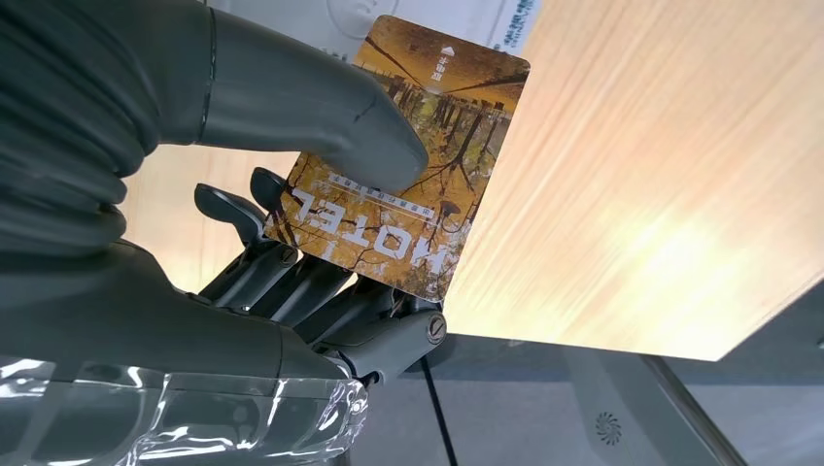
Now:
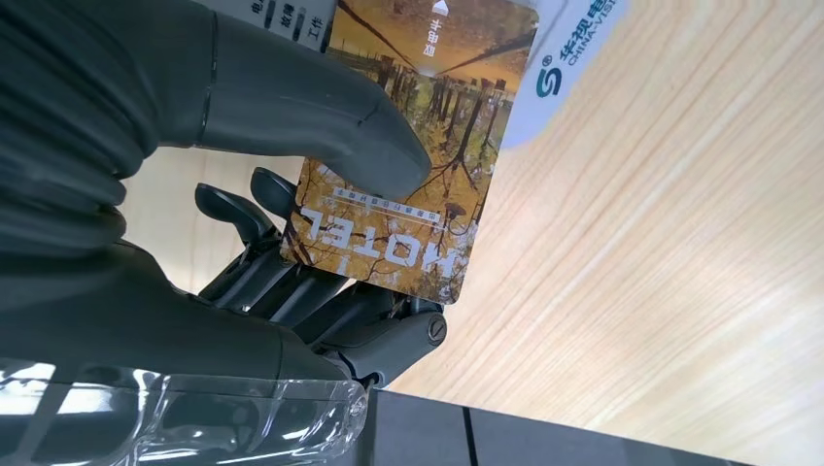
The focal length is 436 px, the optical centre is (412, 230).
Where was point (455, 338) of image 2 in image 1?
hidden
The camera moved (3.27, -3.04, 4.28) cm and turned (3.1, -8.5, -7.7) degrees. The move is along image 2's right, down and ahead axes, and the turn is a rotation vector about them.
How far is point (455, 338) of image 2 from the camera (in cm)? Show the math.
Same point in image 1: hidden, so can't triangulate
Depth ≈ 33.1 cm
